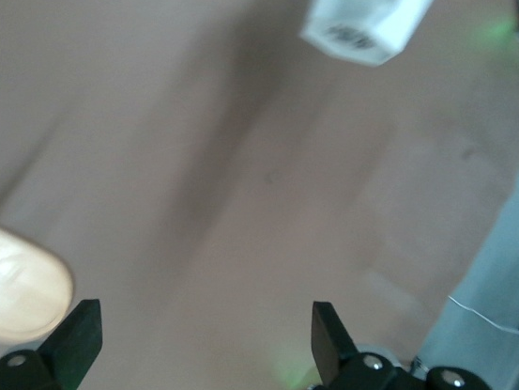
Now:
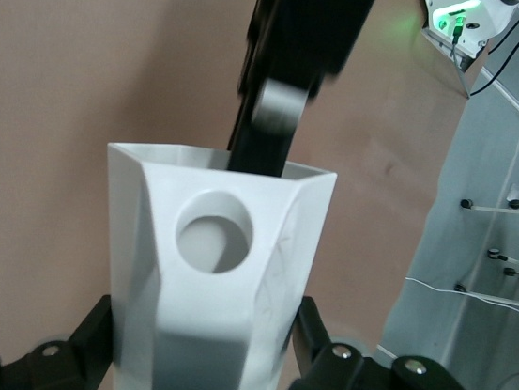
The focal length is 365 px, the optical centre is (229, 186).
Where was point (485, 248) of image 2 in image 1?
out of view
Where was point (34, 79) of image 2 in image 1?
[198, 26]
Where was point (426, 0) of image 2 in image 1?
out of view
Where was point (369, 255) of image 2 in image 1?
[439, 230]
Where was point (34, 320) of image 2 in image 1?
[165, 210]
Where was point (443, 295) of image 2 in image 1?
[505, 335]
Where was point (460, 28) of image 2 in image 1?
out of view
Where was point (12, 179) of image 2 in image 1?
[170, 97]
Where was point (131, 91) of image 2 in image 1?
[263, 47]
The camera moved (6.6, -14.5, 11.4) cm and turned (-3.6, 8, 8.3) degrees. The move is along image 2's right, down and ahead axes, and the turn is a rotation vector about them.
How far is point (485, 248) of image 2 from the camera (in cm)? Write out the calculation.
Match in image 1: out of view, so can't triangulate
Depth by eye ≈ 216.9 cm
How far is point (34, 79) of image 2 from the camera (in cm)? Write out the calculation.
Match in image 1: (198, 26)
Lens distortion: small
With the camera's turn undone = (198, 26) rotated by (3.6, -8, -8.3) degrees = (118, 3)
Parallax in x = 118 - 34 = 84 px
Pixels from centre = 118 - 229 = -111 px
Depth = (focal length × move right - pixels from centre × move ahead) / parallax = (365 × 6.6 - (-111) × 11.4) / 84 = (2409 - (-1265.4)) / 84 = 3674.4 / 84 = 43.7 cm
